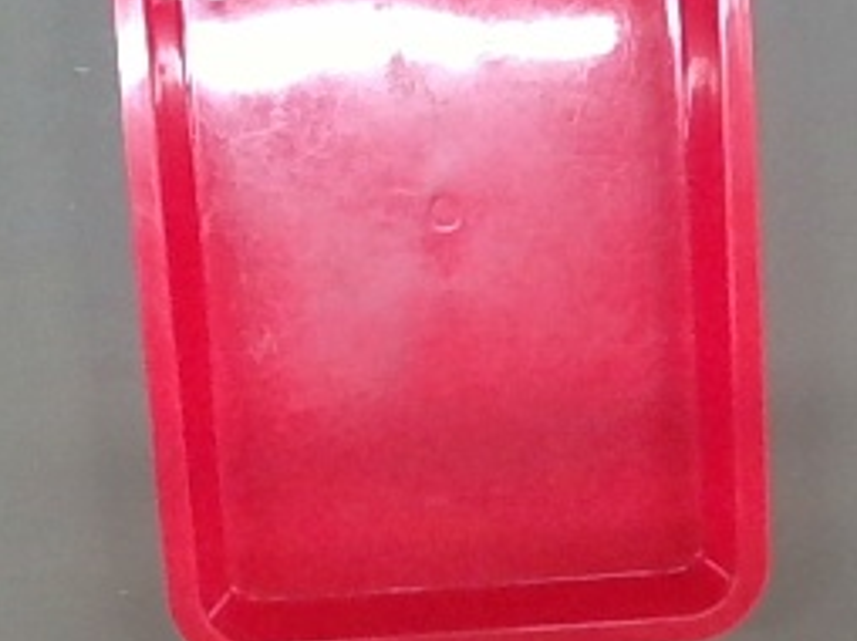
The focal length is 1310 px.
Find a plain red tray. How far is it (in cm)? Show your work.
Location: (443, 116)
Endpoints: (142, 289), (758, 249)
Size in pixels = sqrt((758 - 142)**2 + (289 - 249)**2) = 617 px
Actual size ~ 26.2 cm
Depth = focal length * actual size / size in pixels = 1310 * 26.2 / 617 = 55.6 cm
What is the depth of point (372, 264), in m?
0.584
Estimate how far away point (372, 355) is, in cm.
58.9
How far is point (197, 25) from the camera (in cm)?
57.0
